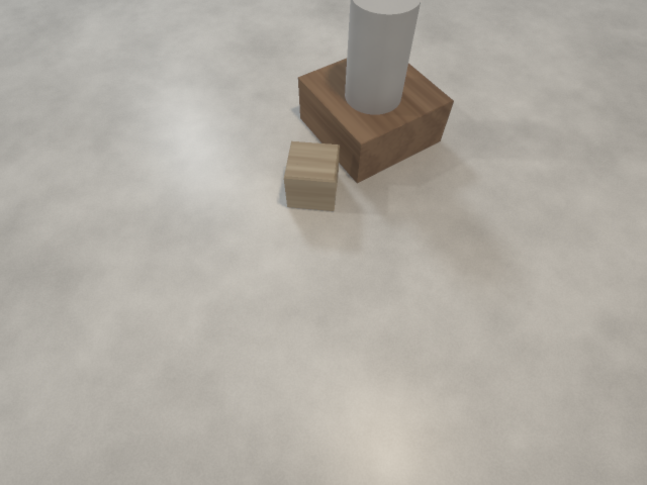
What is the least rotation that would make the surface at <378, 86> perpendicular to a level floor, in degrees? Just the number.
0
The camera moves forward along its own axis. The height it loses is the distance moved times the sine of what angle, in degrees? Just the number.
59
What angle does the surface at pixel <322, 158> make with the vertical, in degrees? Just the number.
90
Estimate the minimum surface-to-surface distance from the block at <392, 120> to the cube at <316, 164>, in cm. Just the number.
0.7
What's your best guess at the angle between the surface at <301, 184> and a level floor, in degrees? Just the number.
89
